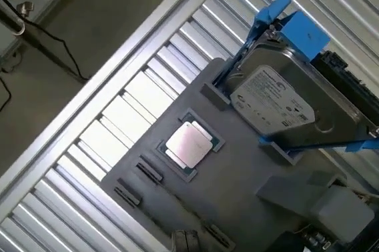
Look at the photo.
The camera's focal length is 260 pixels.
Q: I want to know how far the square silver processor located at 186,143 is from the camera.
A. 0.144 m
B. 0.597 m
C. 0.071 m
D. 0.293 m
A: D
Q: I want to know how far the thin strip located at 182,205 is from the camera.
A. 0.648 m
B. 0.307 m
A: B
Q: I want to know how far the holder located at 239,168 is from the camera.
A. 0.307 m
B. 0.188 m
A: A
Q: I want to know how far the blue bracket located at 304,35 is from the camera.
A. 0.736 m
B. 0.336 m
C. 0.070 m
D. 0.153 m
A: D
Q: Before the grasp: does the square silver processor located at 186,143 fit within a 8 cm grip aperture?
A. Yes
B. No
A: A
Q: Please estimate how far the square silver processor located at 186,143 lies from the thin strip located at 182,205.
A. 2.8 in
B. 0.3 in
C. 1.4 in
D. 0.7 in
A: A
